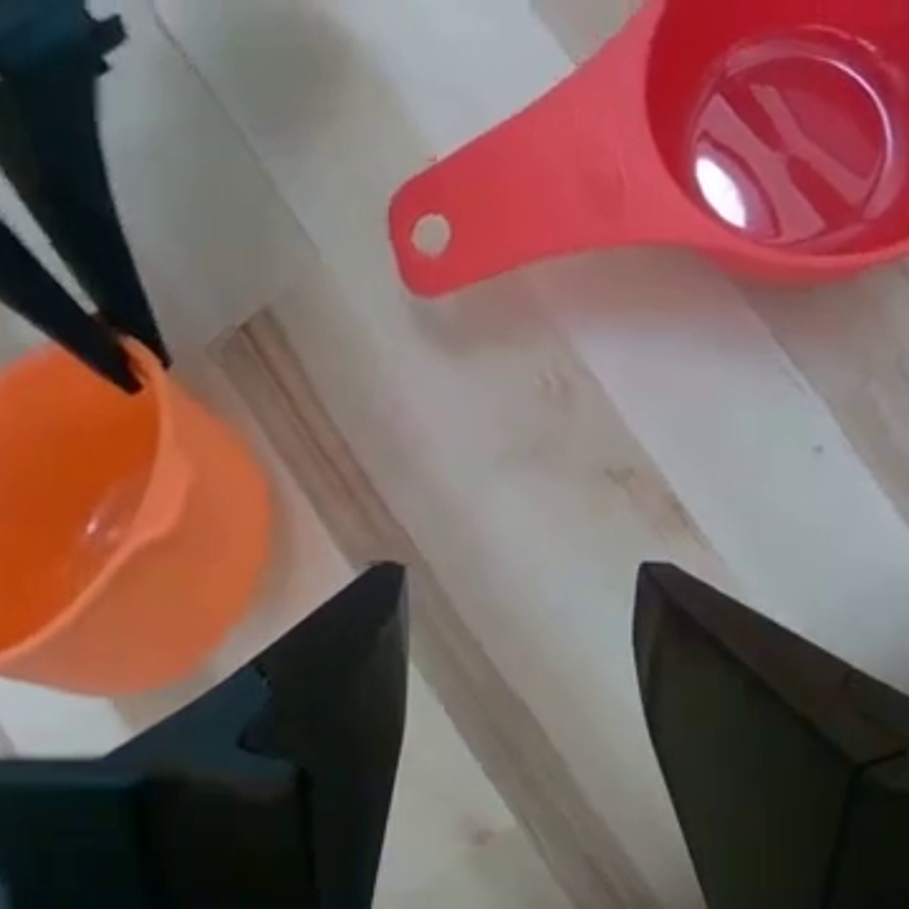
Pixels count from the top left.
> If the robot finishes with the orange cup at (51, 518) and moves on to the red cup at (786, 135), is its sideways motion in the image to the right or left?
Right.
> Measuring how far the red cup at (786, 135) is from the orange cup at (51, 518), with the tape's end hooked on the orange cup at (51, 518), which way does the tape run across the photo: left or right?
Right.
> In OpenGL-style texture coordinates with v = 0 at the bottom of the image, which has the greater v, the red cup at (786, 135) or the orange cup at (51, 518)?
The red cup.
